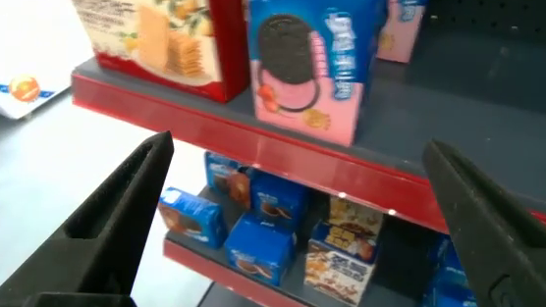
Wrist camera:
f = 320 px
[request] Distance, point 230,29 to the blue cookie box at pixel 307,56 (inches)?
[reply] 3.9 inches
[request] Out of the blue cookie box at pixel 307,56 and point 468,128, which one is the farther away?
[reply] point 468,128
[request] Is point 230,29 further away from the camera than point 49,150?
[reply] no
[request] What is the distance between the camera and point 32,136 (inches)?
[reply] 63.7 inches
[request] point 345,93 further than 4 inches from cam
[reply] yes
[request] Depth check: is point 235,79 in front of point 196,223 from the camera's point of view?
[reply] yes
